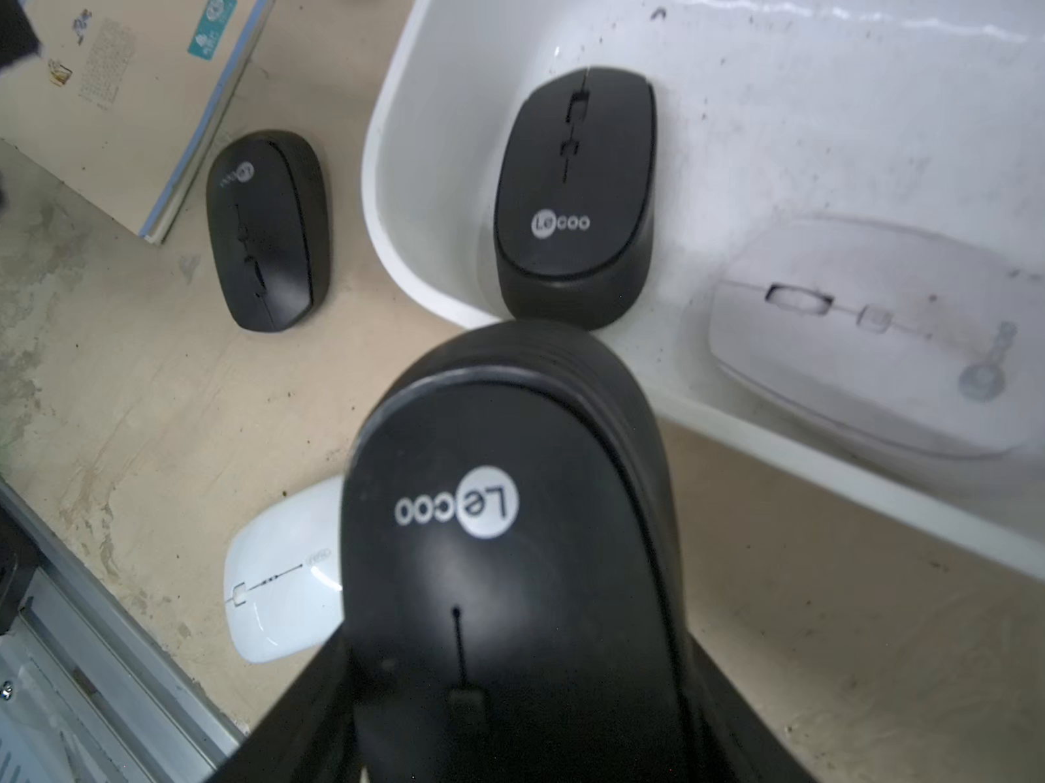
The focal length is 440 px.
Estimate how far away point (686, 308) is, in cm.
16.9
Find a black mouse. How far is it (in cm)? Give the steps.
Location: (575, 196)
Endpoints: (496, 195), (651, 200)
Apparent size = √((651 - 496)² + (200 - 195)²) = 155 px
Real size ≈ 5.6 cm
Distance from the camera = focal length × real size / apparent size = 440 × 5.6 / 155 = 15.9 cm
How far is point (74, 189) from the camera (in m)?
0.29
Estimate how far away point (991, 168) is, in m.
0.14
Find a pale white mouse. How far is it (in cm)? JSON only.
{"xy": [897, 339], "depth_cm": 12.1}
